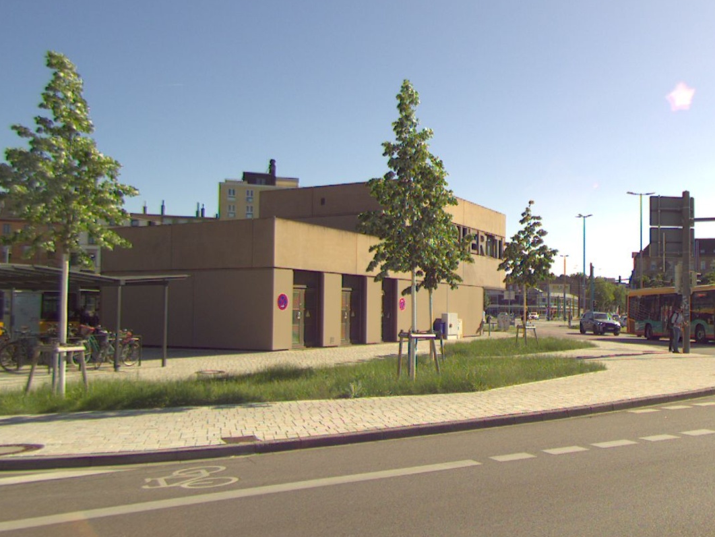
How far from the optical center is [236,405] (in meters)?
10.5

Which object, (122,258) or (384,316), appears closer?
(122,258)

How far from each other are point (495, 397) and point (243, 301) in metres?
15.8

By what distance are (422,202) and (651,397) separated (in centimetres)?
596

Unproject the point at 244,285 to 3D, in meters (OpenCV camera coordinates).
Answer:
(-3.93, 0.59, 24.84)

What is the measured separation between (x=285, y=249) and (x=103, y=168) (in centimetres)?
1233

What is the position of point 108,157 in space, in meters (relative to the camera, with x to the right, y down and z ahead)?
(-4.37, -1.90, 12.94)

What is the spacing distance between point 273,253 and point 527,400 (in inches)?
608

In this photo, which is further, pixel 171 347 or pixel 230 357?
pixel 171 347

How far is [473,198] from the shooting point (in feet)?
127

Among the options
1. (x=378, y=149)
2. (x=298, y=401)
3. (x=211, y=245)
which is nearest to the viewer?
(x=298, y=401)

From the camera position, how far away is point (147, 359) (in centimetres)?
2077

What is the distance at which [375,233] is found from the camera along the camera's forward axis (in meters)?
14.1

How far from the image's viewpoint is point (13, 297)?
85.4 ft

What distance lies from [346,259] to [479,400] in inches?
722

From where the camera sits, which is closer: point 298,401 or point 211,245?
point 298,401

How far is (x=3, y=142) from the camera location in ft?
42.6

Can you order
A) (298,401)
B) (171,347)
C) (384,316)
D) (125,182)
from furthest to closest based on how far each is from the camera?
(384,316), (171,347), (125,182), (298,401)

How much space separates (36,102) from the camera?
41.2ft

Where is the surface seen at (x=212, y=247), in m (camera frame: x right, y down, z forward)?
(-5.20, -0.70, 25.80)

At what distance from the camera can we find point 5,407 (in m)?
11.3

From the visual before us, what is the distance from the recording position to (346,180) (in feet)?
111

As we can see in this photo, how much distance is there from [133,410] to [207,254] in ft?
52.0
